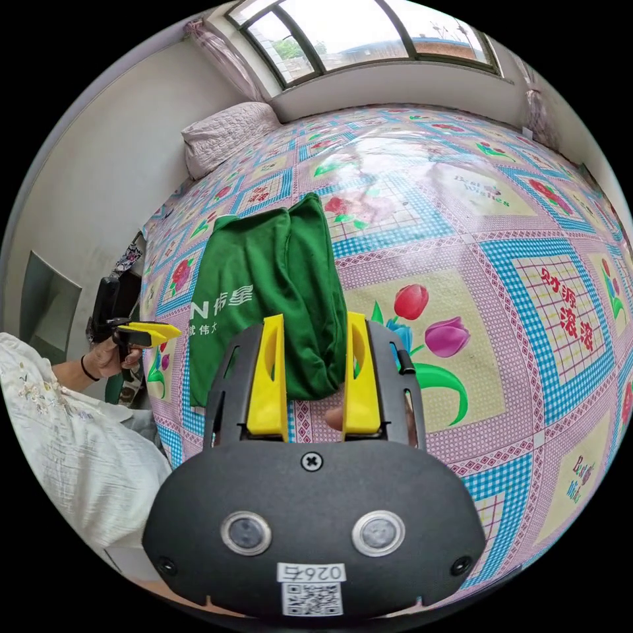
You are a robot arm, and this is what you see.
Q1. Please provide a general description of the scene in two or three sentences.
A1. A wide-angle view shows a room with pale walls and a window, where a broad surface is spread with a colourful cover patterned with flowers, checks and lettering. A folded piece of green fabric with white lettering lies on the cover, in front of a black gripper with yellow jaws. At the left, a person in a light-coloured garment holds another black and yellow device.

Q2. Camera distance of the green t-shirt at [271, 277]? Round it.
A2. roughly 30 cm

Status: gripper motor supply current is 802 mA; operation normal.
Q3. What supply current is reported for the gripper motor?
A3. 802 mA

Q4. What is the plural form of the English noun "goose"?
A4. Geese

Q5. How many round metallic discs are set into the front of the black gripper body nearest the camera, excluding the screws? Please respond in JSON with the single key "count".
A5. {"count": 2}

